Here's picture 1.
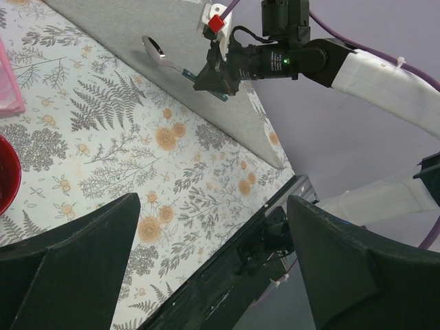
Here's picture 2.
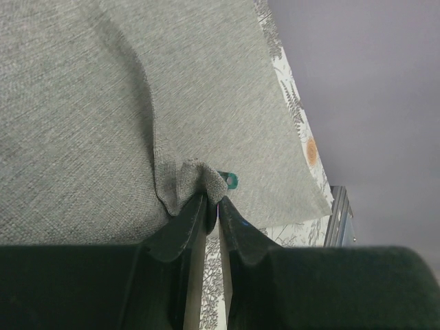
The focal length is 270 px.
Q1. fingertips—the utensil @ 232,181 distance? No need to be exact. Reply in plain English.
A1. Distance from the fingertips to the utensil @ 232,181: 6 centimetres.

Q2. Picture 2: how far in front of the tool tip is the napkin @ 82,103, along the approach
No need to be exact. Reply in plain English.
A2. The remaining forward travel before the fingers are even with the napkin @ 82,103 is 2 centimetres.

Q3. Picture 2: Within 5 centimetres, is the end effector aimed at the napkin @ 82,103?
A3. no

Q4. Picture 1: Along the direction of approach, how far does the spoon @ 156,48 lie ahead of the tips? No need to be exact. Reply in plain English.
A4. Only counting the approach direction, the spoon @ 156,48 is forward of the fingertip plane by 42 centimetres.

